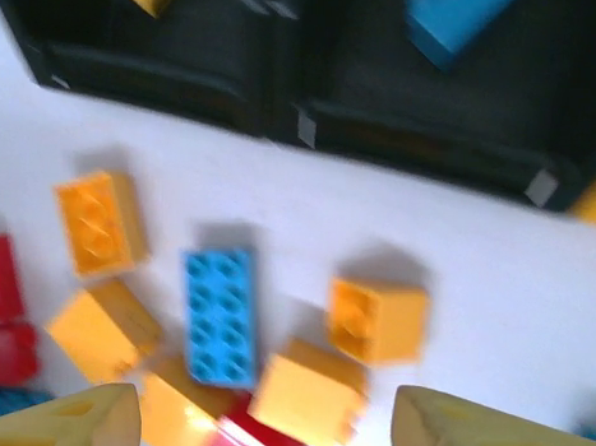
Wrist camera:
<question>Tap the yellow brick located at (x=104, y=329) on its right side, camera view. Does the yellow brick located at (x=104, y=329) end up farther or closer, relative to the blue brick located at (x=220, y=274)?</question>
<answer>farther</answer>
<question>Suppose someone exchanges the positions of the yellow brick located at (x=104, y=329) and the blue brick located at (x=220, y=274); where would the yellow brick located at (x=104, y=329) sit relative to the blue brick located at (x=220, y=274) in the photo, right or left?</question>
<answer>right</answer>
